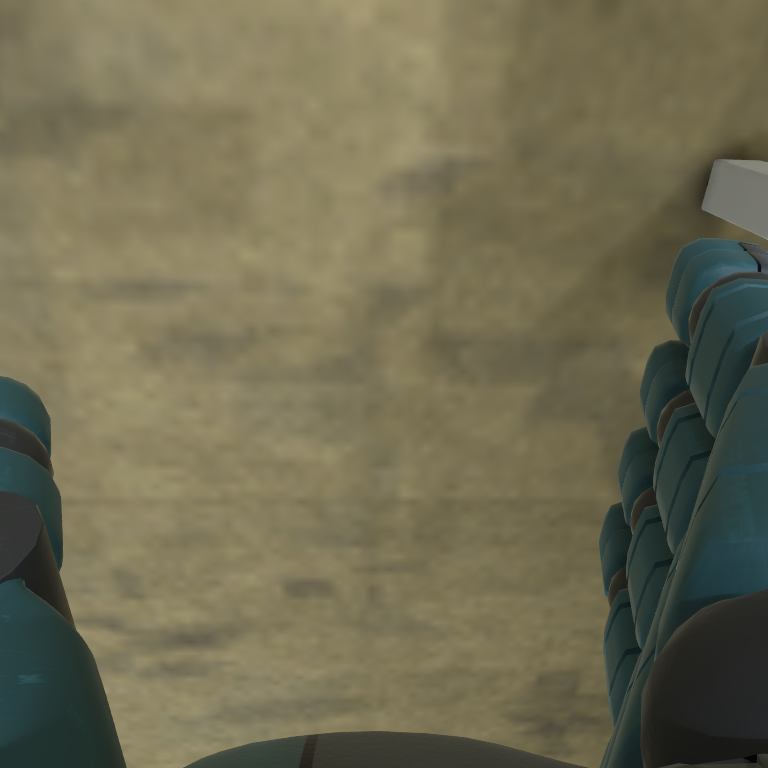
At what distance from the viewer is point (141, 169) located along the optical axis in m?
0.844

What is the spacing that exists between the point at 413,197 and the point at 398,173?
4.0 centimetres

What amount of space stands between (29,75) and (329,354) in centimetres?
54.4

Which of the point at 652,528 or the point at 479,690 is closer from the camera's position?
the point at 652,528

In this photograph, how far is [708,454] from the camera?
0.120 meters

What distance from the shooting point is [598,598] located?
129.3 centimetres

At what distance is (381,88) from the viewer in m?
0.809

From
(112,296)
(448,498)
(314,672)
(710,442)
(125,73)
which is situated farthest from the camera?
(314,672)

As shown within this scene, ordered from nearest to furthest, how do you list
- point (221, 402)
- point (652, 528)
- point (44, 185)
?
1. point (652, 528)
2. point (44, 185)
3. point (221, 402)

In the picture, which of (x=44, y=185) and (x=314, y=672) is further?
(x=314, y=672)

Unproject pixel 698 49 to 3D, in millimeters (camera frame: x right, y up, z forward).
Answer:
(412, 438, 804)

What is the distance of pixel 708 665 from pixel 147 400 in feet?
3.461

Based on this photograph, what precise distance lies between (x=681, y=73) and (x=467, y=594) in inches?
38.85

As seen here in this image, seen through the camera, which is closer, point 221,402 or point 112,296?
point 112,296

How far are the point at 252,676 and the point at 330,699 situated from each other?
7.57 inches

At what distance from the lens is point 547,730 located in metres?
1.509

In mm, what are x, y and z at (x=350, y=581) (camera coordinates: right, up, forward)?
(-67, -398, 1237)

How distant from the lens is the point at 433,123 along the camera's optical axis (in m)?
0.833

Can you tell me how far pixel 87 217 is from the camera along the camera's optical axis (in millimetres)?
872

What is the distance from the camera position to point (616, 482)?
45.10 inches

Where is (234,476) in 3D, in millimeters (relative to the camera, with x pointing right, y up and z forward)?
(-268, -166, 1099)

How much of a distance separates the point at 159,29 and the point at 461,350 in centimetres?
60.8

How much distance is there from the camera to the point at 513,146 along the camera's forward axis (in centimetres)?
85.2
